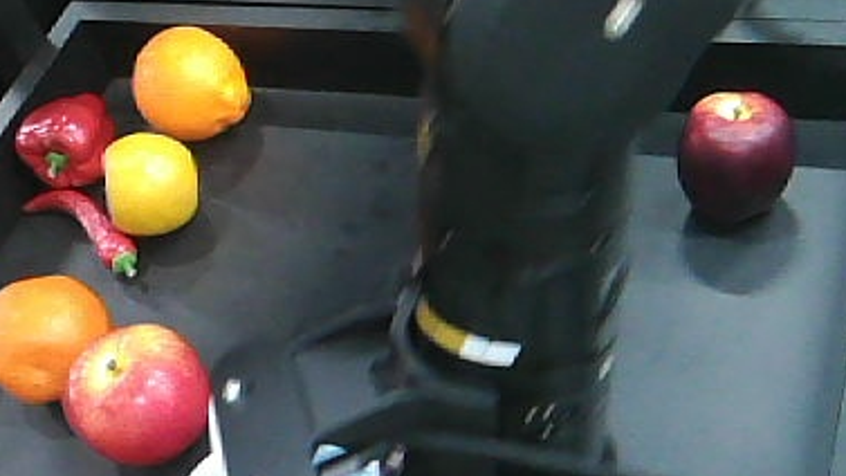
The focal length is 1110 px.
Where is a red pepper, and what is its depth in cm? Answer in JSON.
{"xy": [61, 140], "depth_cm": 93.6}
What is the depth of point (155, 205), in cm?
86.8
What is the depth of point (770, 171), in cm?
71.3
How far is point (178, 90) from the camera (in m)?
0.919
